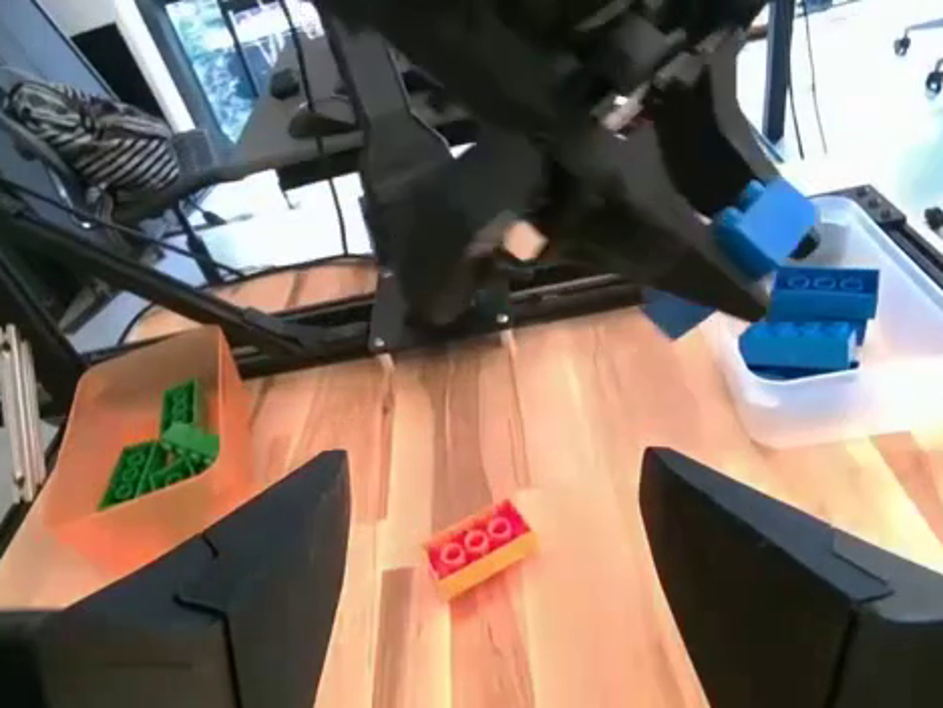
Q1. Would the claim 'the orange block near 483,544 sits to the left of the blue block near 793,344 from the camera's view' be accurate?
A) yes
B) no
A1. A) yes

Q2. If the image were rotated 180 degrees in its own plane, which side of the blue block near 793,344 would the orange block near 483,544 be on, right or left?
A) right
B) left
A2. A) right

